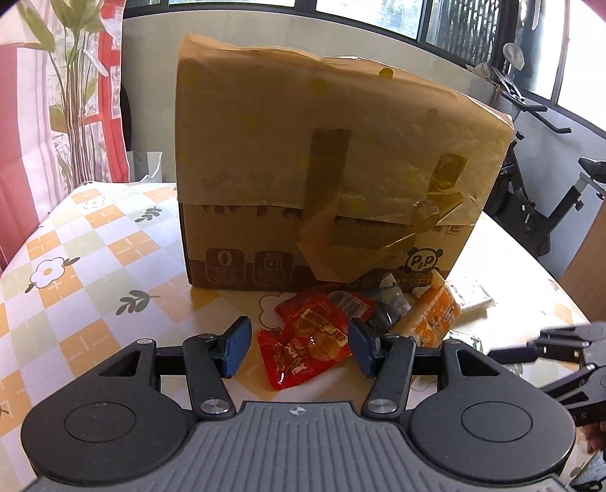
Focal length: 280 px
Q1. how much further is the dark wrapper near x=386, y=307 than the taped cardboard box near x=326, y=178 from the cam
a. 2.2 cm
b. 3.9 cm
A1. b. 3.9 cm

Q2. At what distance from the camera does the checked floral cloth near x=87, y=257 appear?
a. 56.2 cm
b. 28.5 cm
c. 7.3 cm
d. 14.5 cm
A2. b. 28.5 cm

Q3. Report the depth value at the spot at pixel x=227, y=270.
a. 43.3 cm
b. 16.1 cm
c. 26.4 cm
A3. c. 26.4 cm

Q4. What depth does the camera see the exercise bike near x=535, y=228 at?
a. 210.0 cm
b. 105.8 cm
c. 149.1 cm
d. 295.9 cm
A4. b. 105.8 cm

Q5. distance from camera to the spot at pixel x=83, y=321?
a. 21.6 cm
b. 44.9 cm
c. 10.4 cm
d. 93.5 cm
A5. a. 21.6 cm

Q6. What's the distance between the orange cracker pack near x=432, y=314 and the red snack packet near x=303, y=344?
a. 1.7 cm
b. 11.4 cm
c. 6.1 cm
d. 3.2 cm
A6. b. 11.4 cm

